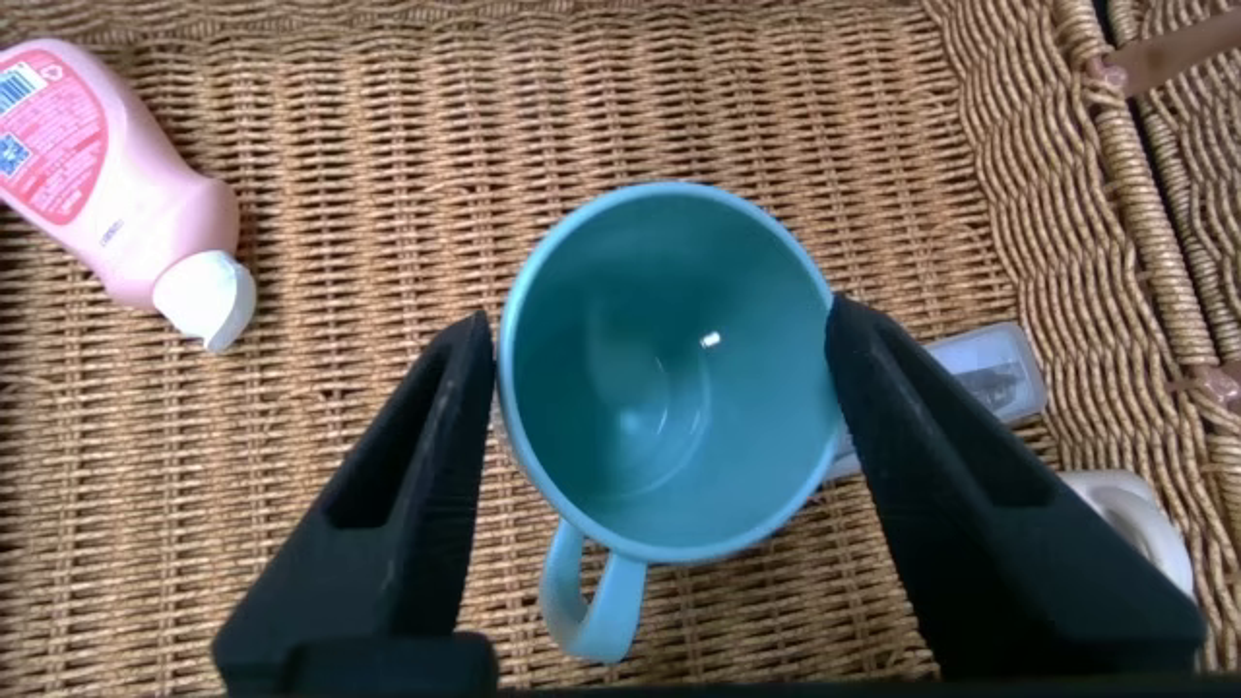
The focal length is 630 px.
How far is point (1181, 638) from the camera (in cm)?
6.1
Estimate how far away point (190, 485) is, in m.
0.214
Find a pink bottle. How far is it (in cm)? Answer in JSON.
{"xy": [107, 185], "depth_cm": 20.1}
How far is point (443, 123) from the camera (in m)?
0.250
